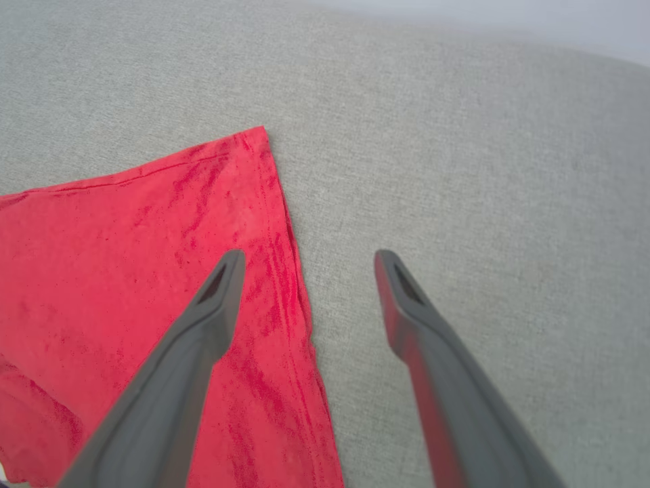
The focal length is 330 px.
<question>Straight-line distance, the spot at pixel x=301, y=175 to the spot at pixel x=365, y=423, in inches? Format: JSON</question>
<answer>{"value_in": 7.0}</answer>
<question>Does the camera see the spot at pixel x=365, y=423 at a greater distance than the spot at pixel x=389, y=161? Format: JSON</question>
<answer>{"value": false}</answer>
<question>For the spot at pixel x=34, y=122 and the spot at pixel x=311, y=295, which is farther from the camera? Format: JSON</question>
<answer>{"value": "spot at pixel x=34, y=122"}</answer>
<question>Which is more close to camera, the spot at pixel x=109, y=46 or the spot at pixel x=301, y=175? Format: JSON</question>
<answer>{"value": "spot at pixel x=301, y=175"}</answer>
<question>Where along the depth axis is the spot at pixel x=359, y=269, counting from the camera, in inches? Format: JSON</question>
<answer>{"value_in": 9.2}</answer>
